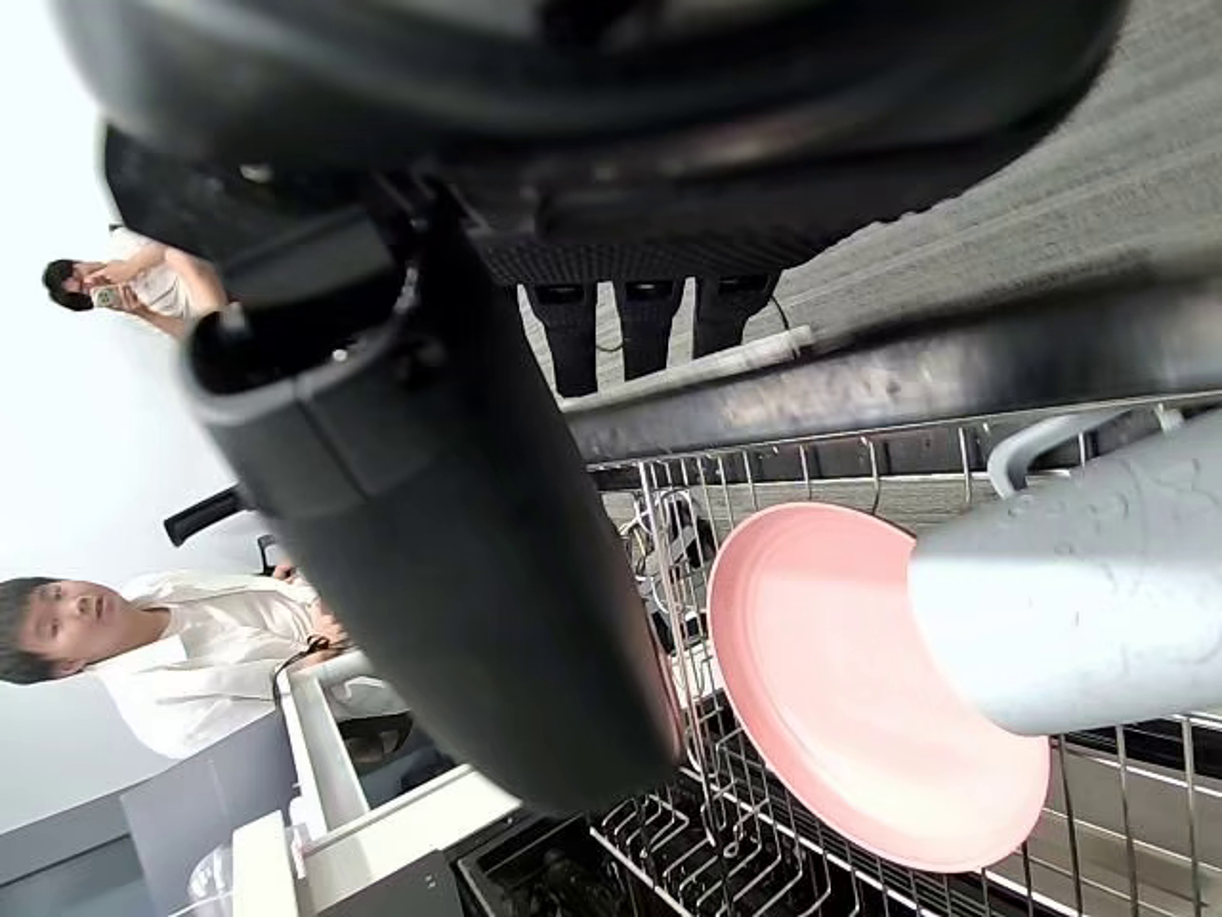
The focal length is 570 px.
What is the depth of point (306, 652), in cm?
115.0
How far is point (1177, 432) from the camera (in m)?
0.151
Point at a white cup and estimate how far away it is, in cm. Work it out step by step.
Position in the image: (1066, 600)
Endpoints: (1061, 480), (1109, 722)
Span in pixels = √((1109 - 1061)² + (722 - 480)²) = 247 px
Physical span ≈ 6.9 cm
Distance = focal length × physical span / span in pixels = 570 × 6.9 / 247 = 15.9 cm
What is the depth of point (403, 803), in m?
0.577
